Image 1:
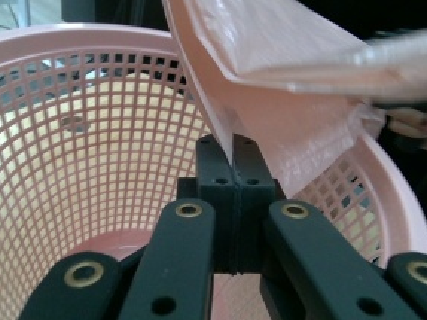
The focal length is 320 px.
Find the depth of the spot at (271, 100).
6.1 in.

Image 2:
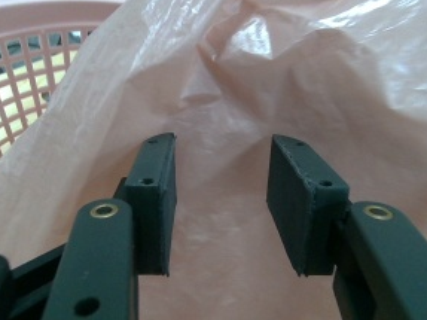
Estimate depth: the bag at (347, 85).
4.7 in.

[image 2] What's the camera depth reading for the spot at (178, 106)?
4.4 in.

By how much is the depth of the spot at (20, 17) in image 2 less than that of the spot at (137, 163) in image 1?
5.9 in.

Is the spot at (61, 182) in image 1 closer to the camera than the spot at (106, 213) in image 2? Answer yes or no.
No.

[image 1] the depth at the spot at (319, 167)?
6.5 in.

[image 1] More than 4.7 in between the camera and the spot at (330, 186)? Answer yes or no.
Yes.

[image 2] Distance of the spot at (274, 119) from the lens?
4.6 in.

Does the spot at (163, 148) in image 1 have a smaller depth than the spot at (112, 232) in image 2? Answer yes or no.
No.

